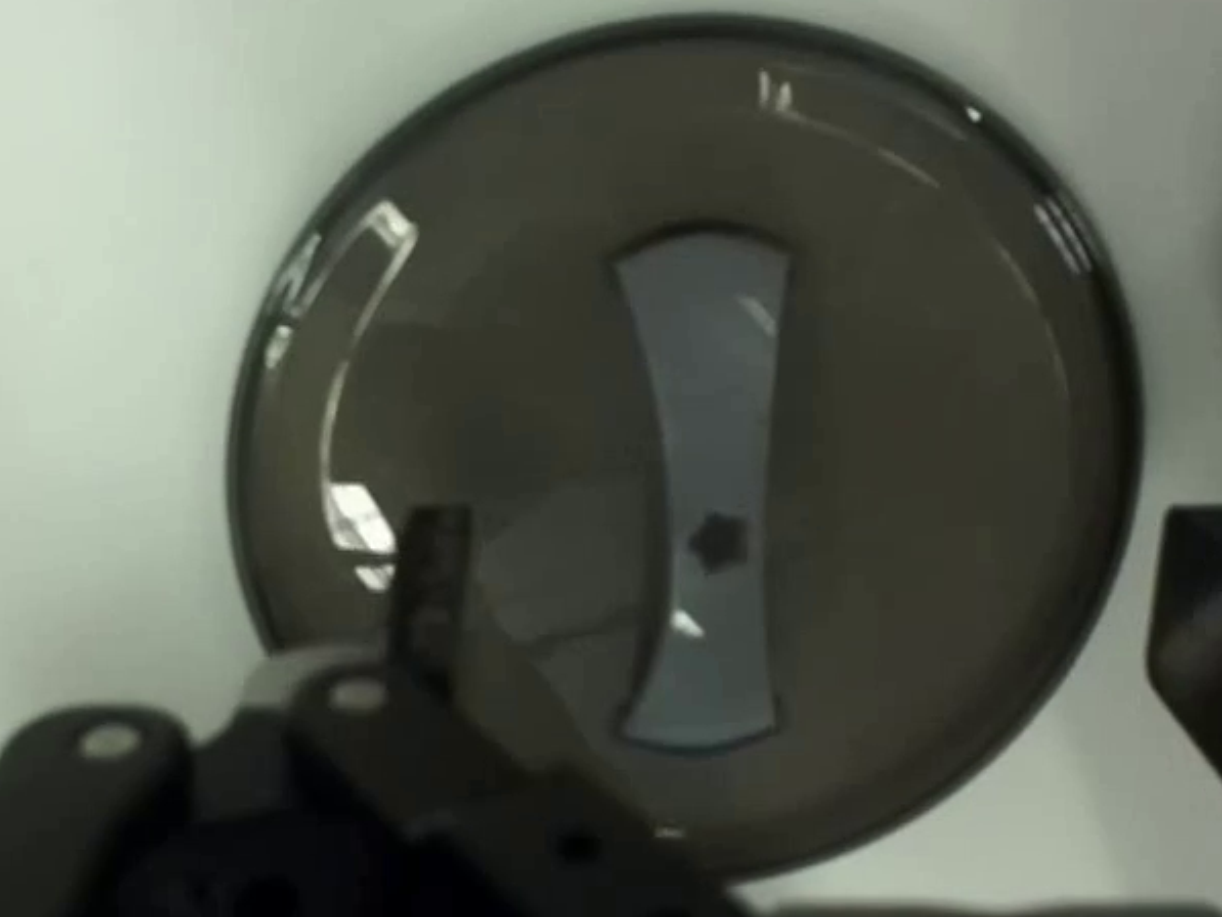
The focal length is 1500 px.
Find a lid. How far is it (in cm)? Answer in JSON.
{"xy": [694, 299], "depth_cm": 17.3}
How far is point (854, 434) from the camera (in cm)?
18.2
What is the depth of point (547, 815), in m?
0.096
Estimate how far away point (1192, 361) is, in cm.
18.6
